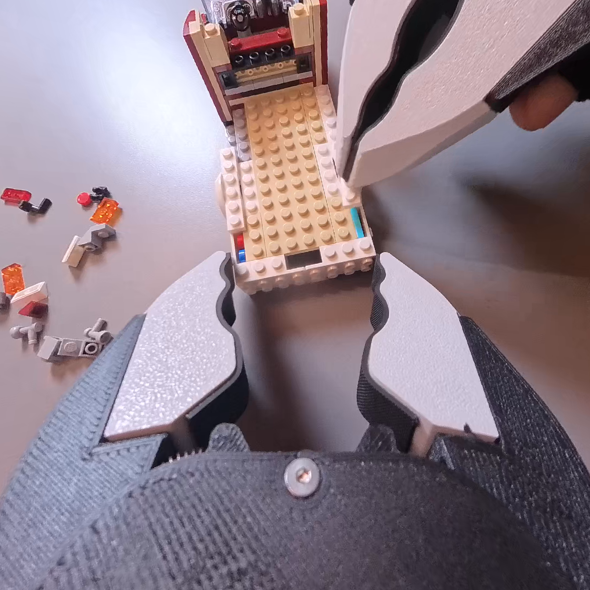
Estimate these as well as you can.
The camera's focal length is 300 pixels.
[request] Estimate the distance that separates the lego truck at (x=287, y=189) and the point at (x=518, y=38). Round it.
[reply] 10 centimetres or so.
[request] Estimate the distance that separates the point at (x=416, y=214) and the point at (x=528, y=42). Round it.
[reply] 9 centimetres or so.
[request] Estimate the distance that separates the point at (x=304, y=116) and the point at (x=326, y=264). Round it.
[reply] 9 centimetres or so.
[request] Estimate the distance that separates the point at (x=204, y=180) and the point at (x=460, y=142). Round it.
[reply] 15 centimetres or so.
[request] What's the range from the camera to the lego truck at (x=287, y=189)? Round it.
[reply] 14 centimetres, roughly.
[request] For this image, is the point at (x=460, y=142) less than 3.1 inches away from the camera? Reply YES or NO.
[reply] NO
